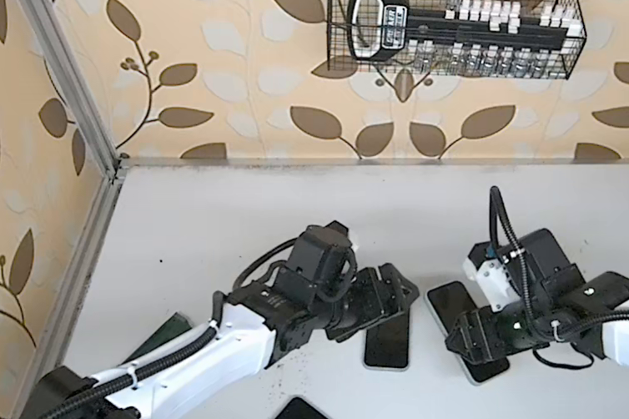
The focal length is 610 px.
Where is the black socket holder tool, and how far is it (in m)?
(475, 37), 0.846 m
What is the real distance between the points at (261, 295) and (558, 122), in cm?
77.2
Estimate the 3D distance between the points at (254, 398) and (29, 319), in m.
0.395
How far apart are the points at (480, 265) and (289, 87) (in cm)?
53.6
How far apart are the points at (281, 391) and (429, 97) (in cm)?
58.9
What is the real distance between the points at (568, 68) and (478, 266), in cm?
34.1
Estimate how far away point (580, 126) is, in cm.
118.9
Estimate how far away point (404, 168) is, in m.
1.226
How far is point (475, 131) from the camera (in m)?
1.207
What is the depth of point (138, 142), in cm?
123.2
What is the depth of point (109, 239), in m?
1.127
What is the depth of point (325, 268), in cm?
68.3
